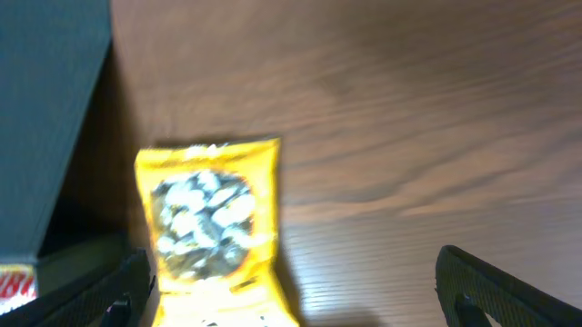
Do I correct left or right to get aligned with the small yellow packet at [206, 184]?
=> left
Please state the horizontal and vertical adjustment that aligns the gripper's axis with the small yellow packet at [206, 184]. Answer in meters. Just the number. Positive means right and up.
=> (-0.060, -0.033)
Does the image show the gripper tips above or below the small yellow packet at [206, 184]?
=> below
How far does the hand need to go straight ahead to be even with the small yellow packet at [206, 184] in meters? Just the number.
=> 0.116
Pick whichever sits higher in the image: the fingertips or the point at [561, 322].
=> the fingertips
